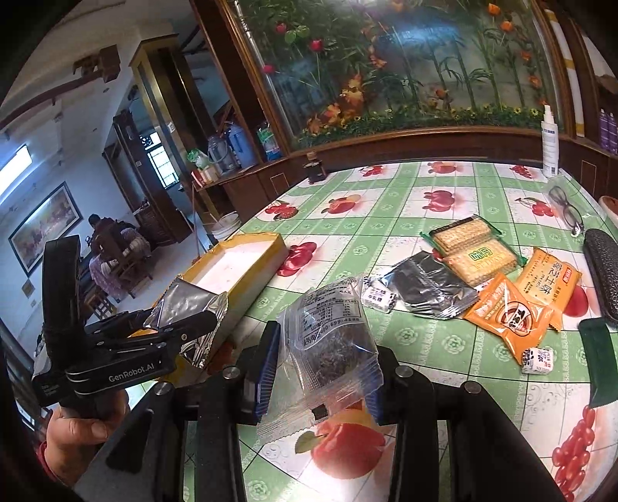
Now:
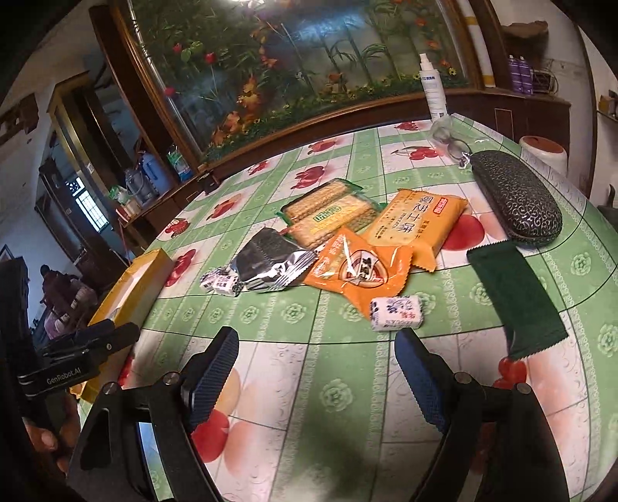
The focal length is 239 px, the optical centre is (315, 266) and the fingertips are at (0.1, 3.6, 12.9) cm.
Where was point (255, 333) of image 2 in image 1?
[416, 357]
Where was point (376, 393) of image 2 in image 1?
[515, 421]
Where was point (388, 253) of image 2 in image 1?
[535, 310]
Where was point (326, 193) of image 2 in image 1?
[473, 230]
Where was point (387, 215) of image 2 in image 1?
[531, 273]
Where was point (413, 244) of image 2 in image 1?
[551, 306]
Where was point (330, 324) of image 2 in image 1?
[485, 360]
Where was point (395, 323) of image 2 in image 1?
[540, 369]
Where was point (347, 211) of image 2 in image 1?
[497, 257]
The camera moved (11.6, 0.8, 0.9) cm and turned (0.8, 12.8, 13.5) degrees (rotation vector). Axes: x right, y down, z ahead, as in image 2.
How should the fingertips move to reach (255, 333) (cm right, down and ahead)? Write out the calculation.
Match in image 1: (416, 357)
Lens distortion: too large to triangulate
Estimated depth ≈ 19.8 cm
Right of the camera ≈ -5.2 cm
Down from the camera ≈ 5.9 cm
From the fingertips = (right, down, depth) - fingertips = (-5.2, 5.9, 19.8) - (0.1, 3.6, 12.9) = (-5.3, 2.3, 6.9) cm
Is that point where the fingertips would close? no
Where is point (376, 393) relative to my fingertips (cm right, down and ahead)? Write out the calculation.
Match in image 1: (515, 421)
Lens distortion: too large to triangulate
Estimated depth ≈ 12.7 cm
Right of the camera ≈ 3.7 cm
Down from the camera ≈ 7.7 cm
From the fingertips = (right, down, depth) - fingertips = (3.7, 7.7, 12.7) - (0.1, 3.6, 12.9) = (3.6, 4.1, -0.2) cm
Is that point where the fingertips would close? no
